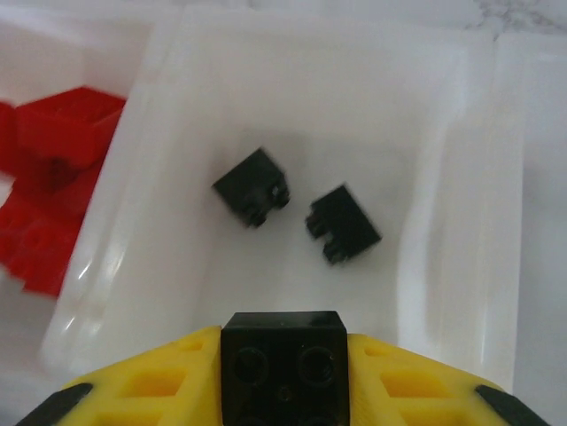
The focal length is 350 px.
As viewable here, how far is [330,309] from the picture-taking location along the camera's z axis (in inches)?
7.06

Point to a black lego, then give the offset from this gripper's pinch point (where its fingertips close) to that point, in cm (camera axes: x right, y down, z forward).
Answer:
[283, 359], offset (0.0, -0.2, -1.0)

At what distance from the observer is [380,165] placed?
0.639 ft

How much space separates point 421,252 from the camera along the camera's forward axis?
140 millimetres

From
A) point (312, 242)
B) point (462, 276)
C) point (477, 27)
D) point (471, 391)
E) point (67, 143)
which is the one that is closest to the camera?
point (471, 391)

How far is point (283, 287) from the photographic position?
0.185 meters

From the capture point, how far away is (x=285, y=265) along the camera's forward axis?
18.8 cm

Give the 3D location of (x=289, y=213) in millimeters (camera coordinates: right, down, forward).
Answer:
(3, -1, 195)

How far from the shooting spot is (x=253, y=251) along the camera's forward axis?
0.191 metres

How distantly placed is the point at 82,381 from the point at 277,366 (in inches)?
1.61

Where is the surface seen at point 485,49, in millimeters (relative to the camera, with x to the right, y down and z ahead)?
(72, -59, 122)

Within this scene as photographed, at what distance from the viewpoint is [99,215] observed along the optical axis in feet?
0.400

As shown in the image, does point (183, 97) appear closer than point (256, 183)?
Yes

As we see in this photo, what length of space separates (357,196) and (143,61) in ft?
0.400

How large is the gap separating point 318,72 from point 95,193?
0.331 ft

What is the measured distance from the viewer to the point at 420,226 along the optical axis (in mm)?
148

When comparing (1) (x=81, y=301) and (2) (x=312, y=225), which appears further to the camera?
(2) (x=312, y=225)

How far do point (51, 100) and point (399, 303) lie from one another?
191 mm
